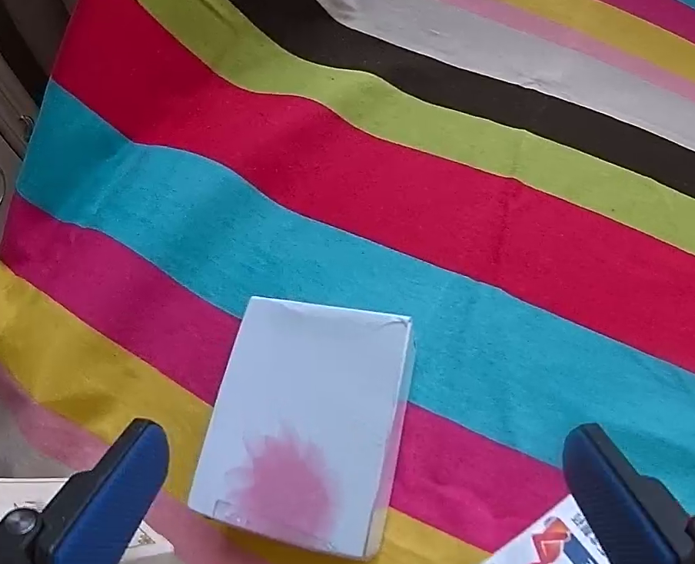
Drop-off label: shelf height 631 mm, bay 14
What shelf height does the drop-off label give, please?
631 mm

How far off is the pink splash seen at 287,488 from whoever took this picture?
158 mm

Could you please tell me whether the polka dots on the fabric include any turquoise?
The fabric actually has stripes rather than polka dots, and one of them is turquoise.

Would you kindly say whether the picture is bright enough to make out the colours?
Yes, the colours are clear.

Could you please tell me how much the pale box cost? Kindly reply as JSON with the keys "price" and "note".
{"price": null, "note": "Sorry, the price can't be told from the photo."}

